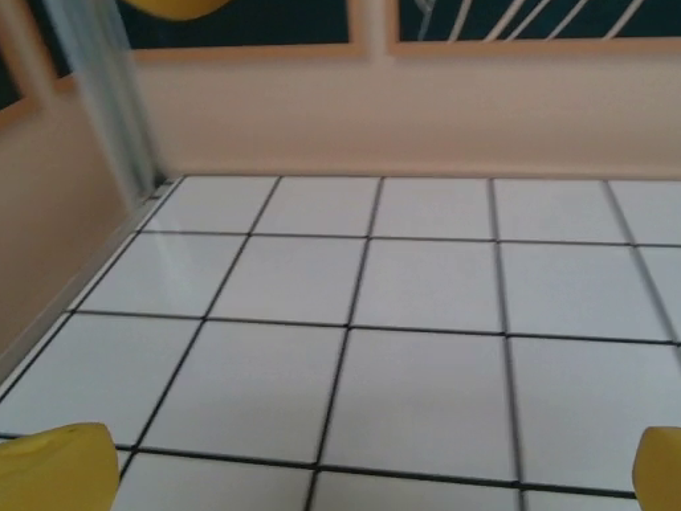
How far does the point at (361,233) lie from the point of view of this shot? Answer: 424 mm
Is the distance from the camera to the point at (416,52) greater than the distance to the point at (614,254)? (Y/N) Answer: Y
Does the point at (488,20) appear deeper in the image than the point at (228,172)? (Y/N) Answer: N
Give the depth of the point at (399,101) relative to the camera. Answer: 487 mm
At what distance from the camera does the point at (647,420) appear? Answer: 263 mm
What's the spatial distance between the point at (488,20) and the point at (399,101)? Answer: 102 mm
